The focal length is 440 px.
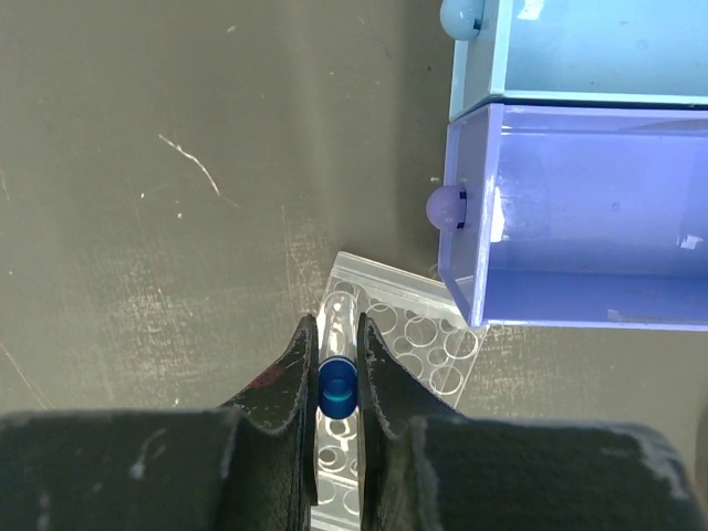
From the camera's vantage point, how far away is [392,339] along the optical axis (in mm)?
226

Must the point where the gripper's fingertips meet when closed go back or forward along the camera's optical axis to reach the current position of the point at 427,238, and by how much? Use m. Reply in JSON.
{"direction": "forward", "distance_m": 0.072}

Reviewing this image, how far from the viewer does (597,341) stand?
0.23 m

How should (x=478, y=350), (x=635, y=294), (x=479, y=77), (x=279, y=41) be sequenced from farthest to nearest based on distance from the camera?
(x=478, y=350)
(x=279, y=41)
(x=635, y=294)
(x=479, y=77)

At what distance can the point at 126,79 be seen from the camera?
20.9cm

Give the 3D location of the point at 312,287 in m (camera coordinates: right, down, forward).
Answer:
(-0.022, 0.009, 0.228)

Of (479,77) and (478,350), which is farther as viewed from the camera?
(478,350)

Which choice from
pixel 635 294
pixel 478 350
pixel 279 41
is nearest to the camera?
pixel 635 294

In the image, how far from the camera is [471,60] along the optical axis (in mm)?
176

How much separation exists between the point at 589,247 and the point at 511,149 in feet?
0.21

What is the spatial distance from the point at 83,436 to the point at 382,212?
0.634ft

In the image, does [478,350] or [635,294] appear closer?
[635,294]

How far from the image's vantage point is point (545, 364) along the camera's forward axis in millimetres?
233

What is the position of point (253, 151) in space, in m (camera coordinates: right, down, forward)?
(-0.049, -0.059, 0.214)

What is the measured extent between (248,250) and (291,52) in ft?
0.32

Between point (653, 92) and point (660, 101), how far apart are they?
8.1 cm

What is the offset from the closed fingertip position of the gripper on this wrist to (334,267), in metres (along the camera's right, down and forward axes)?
(-0.006, -0.021, 0.075)

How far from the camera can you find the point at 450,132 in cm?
20.4

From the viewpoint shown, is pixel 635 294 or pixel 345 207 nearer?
pixel 635 294

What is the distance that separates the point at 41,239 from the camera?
227mm

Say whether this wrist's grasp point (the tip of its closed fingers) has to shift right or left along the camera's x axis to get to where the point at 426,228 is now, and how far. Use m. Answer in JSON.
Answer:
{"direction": "right", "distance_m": 0.040}

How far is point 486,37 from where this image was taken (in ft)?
0.48

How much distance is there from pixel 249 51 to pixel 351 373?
0.17 m

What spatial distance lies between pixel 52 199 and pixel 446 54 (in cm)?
21.1

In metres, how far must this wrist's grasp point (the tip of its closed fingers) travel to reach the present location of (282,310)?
0.09

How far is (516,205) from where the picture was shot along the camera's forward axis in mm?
212

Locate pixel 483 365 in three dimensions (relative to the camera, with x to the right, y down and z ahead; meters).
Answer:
(0.070, 0.052, 0.234)
